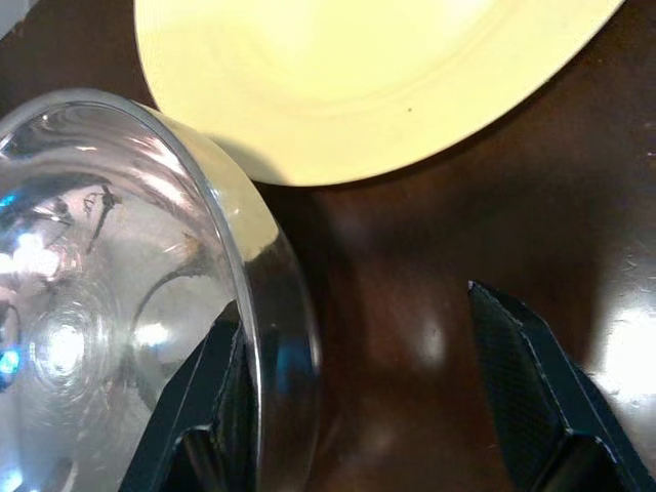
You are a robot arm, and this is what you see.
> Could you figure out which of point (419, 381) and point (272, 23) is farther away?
Point (272, 23).
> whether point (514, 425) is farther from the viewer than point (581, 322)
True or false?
False.
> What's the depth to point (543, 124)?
0.114 meters.
